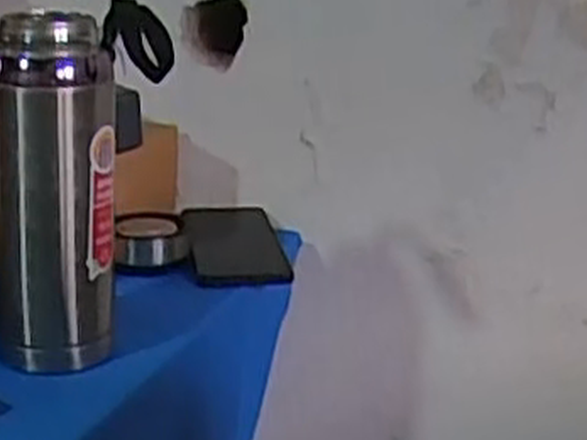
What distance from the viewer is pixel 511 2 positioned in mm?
827

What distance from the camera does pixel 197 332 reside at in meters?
0.735

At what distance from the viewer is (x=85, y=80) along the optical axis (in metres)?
0.619

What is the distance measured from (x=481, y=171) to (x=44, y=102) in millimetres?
413

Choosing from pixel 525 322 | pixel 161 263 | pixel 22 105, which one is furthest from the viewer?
pixel 525 322

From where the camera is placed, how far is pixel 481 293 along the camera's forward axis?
90.4cm

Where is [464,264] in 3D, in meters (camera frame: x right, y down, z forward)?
(0.145, 0.038, 0.903)

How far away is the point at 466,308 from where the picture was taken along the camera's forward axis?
910 mm

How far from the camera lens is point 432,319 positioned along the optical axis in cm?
91.5

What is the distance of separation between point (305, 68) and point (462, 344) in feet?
0.899

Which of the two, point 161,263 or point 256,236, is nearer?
point 161,263

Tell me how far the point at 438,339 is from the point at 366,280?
8.0 cm

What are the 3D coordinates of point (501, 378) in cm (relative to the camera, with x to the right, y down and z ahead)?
(17.9, 13.6, 91.7)

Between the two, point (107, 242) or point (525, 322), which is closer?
point (107, 242)

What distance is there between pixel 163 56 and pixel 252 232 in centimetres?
35.8

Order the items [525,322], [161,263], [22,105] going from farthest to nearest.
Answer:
[525,322], [161,263], [22,105]

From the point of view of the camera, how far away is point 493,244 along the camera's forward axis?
0.893 metres

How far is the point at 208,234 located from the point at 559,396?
33.6 cm

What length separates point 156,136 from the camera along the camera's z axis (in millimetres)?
940

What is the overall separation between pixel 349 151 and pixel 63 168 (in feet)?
1.180

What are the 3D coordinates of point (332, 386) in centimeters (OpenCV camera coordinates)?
(3.4, 14.8, 94.0)

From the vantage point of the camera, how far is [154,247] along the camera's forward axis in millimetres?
802
